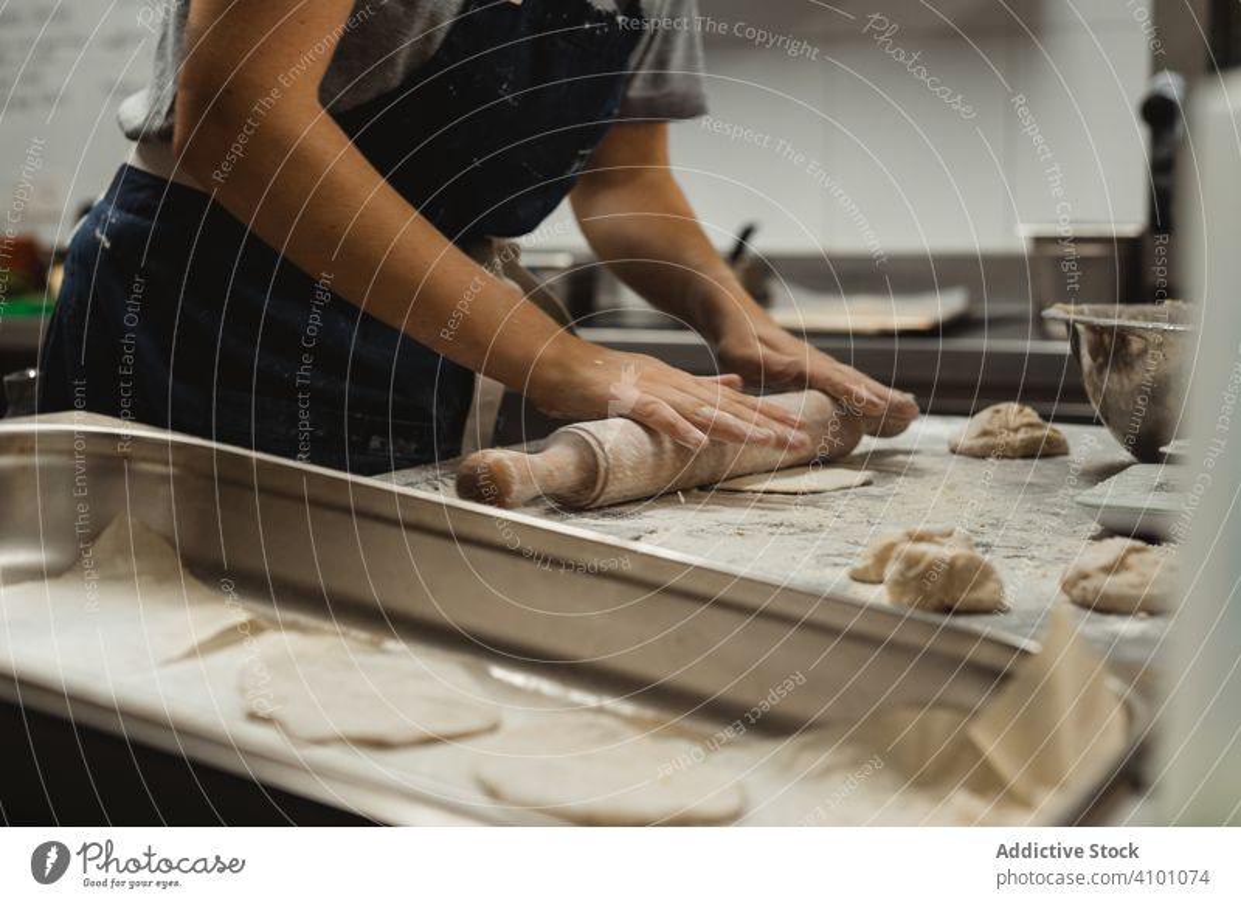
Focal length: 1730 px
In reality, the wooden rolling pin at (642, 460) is 0.06 m wide.
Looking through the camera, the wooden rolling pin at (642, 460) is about 1.34 m away.
